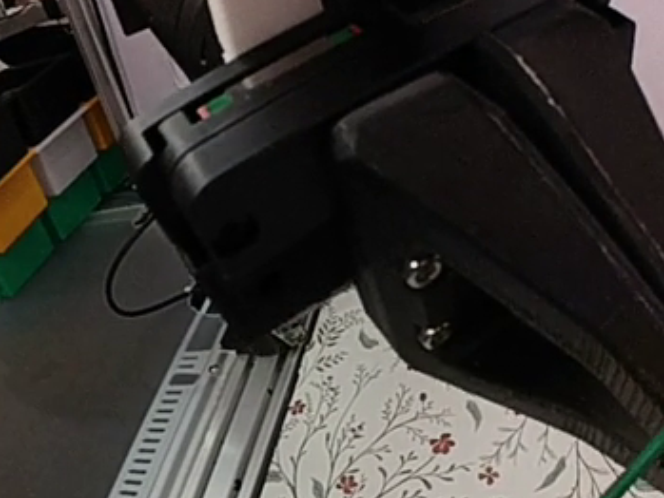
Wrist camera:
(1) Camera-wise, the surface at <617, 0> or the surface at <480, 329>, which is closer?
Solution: surface at <480, 329>
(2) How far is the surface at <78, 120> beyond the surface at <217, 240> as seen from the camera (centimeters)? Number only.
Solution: 73.7
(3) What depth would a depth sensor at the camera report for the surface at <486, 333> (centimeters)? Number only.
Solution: 11.9
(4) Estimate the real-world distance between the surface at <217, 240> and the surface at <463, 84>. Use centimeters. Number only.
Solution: 4.2
